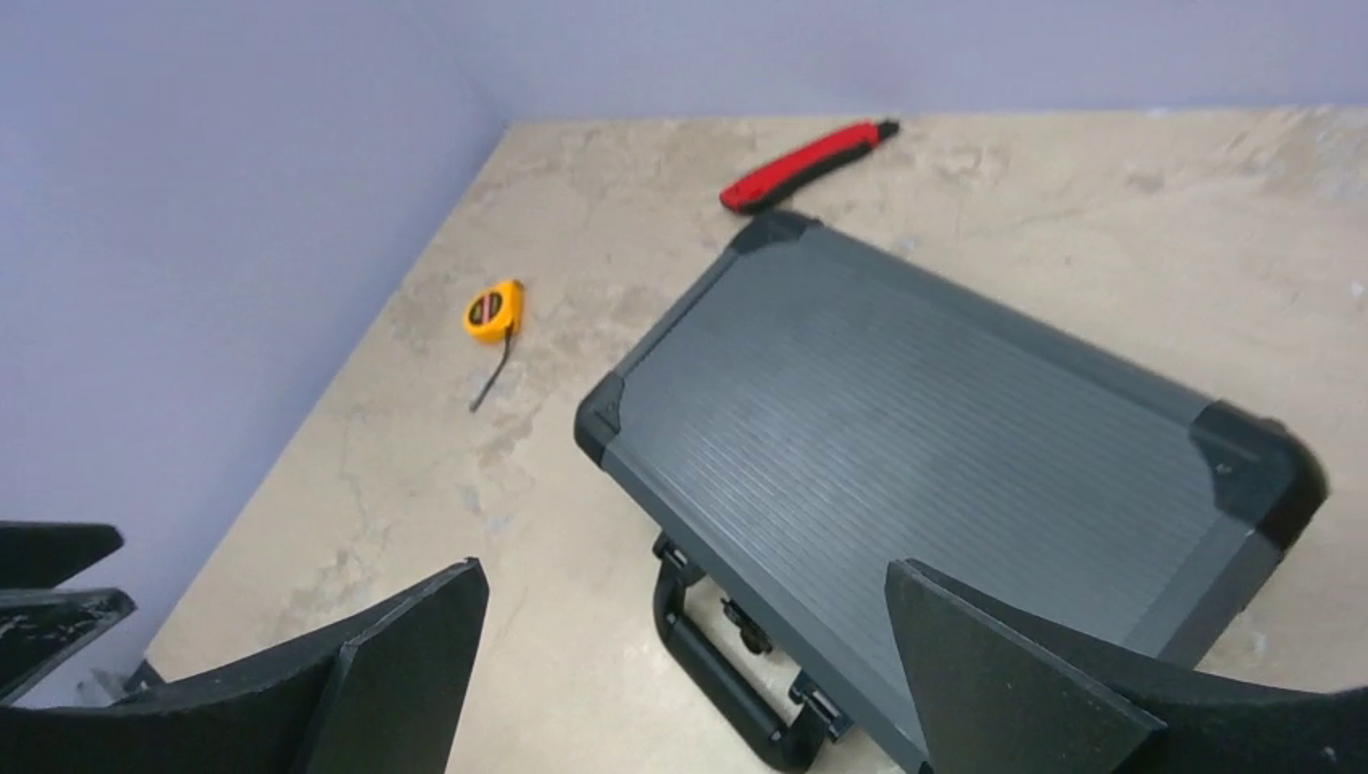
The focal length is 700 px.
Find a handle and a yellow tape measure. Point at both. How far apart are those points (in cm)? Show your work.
Handle: at (767, 186), depth ≈ 59.4 cm
Yellow tape measure: at (496, 307), depth ≈ 67.1 cm
Difference across the image ≈ 26.9 cm
Depth difference = 67.1 - 59.4 = 7.7 cm
Distance = sqrt(difference across the image^2 + depth difference^2) = sqrt(26.9^2 + 7.7^2) = 28.0 cm
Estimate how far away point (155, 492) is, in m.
0.664
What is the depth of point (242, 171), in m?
0.672
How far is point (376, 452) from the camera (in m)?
0.669
